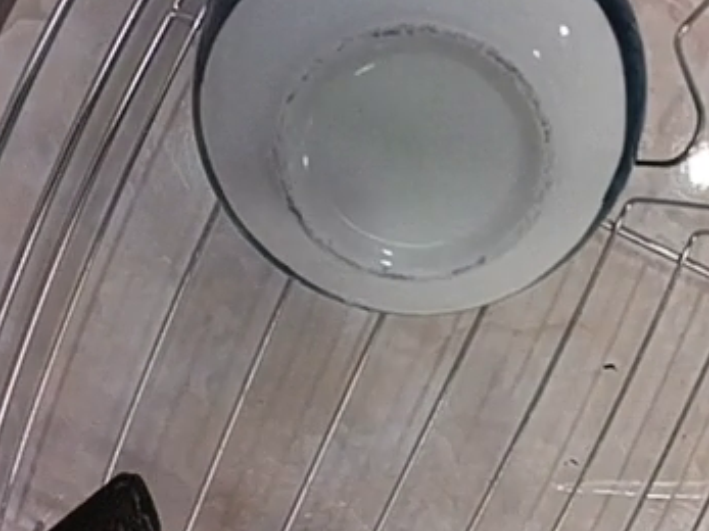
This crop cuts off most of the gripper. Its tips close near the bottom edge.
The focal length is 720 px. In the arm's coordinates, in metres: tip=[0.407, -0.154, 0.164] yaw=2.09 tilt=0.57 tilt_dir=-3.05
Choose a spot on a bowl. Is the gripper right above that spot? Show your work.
Bowl: pixel (421, 76)
Where the gripper would land: (346, 332)
Gap right in the picture ≈ 0.004 m
Gap up in the picture ≈ 0.069 m
Picture right, in the arm's axes = (cos(yaw), sin(yaw)) = (cos(2.09), sin(2.09)) = (-0.496, 0.868)
Picture up, in the arm's axes = (-sin(yaw), cos(yaw)) = (-0.868, -0.496)
Move = gap right × picture right + gap up × picture up = 0.004 × (-0.496, 0.868) + 0.069 × (-0.868, -0.496) = (-0.062, -0.031) m
New position = tip + move = (0.407, -0.154) + (-0.062, -0.031) = (0.345, -0.185) m
Distance to move = √((-0.062)² + (-0.031)²) = 0.069 m
Lined up (within 0.02 m)? 0.069 ≥ 0.02, so no
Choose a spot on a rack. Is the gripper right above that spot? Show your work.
Rack: pixel (544, 464)
Where the gripper would land: (346, 332)
Gap right in the picture ≈ 0.074 m
Gap up in the picture ≈ -0.058 m
Picture right, in the arm's axes = (cos(yaw), sin(yaw)) = (cos(2.09), sin(2.09)) = (-0.496, 0.868)
Picture up, in the arm's axes = (-sin(yaw), cos(yaw)) = (-0.868, -0.496)
Move = gap right × picture right + gap up × picture up = 0.074 × (-0.496, 0.868) + (-0.058) × (-0.868, -0.496) = (0.014, 0.093) m
New position = tip + move = (0.407, -0.154) + (0.014, 0.093) = (0.421, -0.061) m
Distance to move = √(0.014² + 0.093²) = 0.094 m
Lined up (within 0.02 m)? 0.094 ≥ 0.02, so no
